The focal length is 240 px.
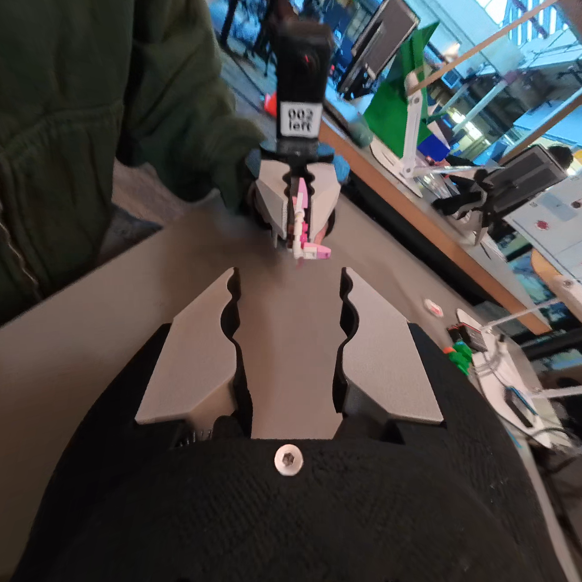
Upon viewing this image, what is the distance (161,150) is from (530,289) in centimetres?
445.7

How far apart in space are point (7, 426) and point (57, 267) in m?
0.152

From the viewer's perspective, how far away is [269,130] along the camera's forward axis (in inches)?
96.58

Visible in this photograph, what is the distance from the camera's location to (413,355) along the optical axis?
0.078 meters

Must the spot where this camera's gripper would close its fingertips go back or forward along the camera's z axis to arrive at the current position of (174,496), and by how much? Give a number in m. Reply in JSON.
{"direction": "back", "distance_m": 0.108}

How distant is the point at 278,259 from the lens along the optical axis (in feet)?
0.974

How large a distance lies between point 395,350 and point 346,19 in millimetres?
6417

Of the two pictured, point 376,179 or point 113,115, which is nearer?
point 113,115

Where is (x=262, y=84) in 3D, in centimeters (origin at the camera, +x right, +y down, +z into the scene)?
(-36.9, -263.2, 311.1)

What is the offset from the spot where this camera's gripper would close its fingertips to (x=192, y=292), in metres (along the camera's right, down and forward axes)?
(-0.084, 0.014, 0.057)

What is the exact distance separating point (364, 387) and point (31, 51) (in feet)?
0.811

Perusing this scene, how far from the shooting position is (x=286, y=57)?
0.640 ft

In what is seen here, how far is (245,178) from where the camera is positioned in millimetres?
290

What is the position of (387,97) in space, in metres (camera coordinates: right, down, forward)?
(0.279, -0.556, 0.703)

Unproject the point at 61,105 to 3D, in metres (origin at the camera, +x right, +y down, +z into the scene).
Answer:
(-0.163, -0.131, 0.174)

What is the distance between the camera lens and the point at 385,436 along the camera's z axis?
6.5 centimetres

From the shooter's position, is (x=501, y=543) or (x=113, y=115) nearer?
(x=501, y=543)

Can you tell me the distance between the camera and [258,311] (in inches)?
9.34

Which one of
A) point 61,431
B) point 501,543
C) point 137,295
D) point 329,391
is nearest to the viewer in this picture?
point 501,543

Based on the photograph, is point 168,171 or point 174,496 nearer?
point 174,496

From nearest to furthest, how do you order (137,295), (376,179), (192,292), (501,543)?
(501,543), (137,295), (192,292), (376,179)

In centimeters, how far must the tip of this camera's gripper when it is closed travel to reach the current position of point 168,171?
28.3

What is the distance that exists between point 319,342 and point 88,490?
8.69 inches

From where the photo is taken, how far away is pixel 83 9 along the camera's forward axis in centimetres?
15.5

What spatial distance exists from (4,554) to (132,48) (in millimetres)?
372

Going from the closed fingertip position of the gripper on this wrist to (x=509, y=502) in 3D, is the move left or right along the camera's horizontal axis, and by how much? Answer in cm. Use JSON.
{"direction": "right", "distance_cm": 4.3}

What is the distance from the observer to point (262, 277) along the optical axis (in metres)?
0.265
